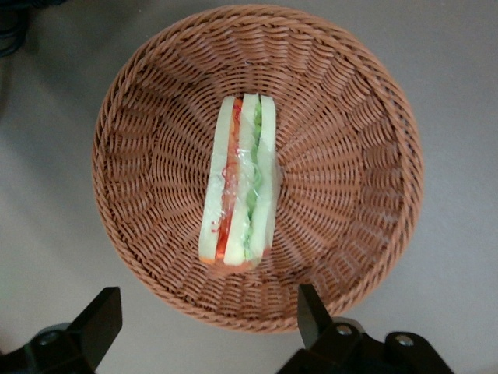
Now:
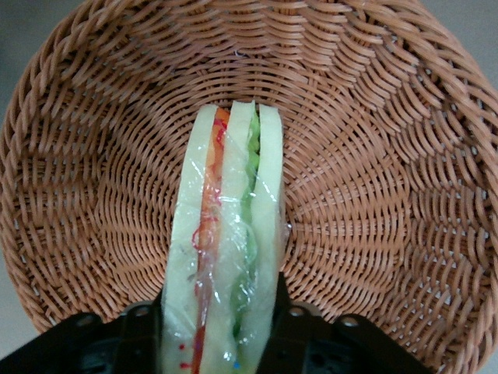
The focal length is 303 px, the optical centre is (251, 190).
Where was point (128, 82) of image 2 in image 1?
[175, 83]
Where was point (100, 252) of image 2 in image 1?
[153, 202]
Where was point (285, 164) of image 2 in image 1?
[278, 134]
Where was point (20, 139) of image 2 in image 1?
[110, 122]
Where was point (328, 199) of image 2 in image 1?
[308, 156]
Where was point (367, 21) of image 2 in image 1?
[323, 44]
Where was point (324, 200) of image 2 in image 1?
[305, 157]
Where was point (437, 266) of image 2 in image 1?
[378, 197]
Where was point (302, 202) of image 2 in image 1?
[290, 159]
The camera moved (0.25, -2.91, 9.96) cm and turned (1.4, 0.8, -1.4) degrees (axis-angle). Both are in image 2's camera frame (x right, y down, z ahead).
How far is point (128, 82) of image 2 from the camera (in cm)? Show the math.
Match in image 1: (175, 83)
Lens distortion: small
With the camera's turn undone = (175, 83) rotated by (-1.4, -0.8, 1.4) degrees = (174, 89)
Disparity in x = 174 - 128 = 46 px
Pixels from centre = 174 - 251 = -77 px
Depth = (focal length × move right - pixels from centre × move ahead) / disparity = (303 × 0.25 - (-77) × 9.96) / 46 = (75.75 - (-766.92)) / 46 = 842.67 / 46 = 18.3 cm
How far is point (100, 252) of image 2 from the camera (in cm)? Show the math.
Match in image 1: (153, 202)
Lens distortion: small
With the camera's turn undone = (153, 202) rotated by (-1.4, -0.8, 1.4) degrees = (148, 207)
Disparity in x = 148 - 100 = 48 px
Pixels from centre = 148 - 251 = -103 px
Depth = (focal length × move right - pixels from centre × move ahead) / disparity = (303 × 0.25 - (-103) × 9.96) / 48 = (75.75 - (-1025.88)) / 48 = 1101.63 / 48 = 23.0 cm
